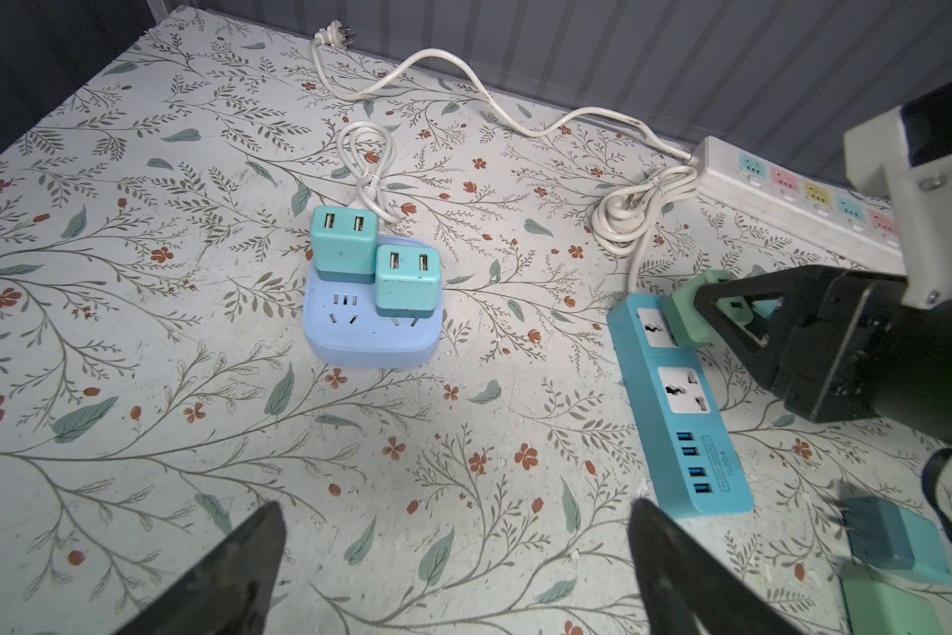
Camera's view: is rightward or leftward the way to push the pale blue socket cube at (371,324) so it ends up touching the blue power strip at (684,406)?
rightward
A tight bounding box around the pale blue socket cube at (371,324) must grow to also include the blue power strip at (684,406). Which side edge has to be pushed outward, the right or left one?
right
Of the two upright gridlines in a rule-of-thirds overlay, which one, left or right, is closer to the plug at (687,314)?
right
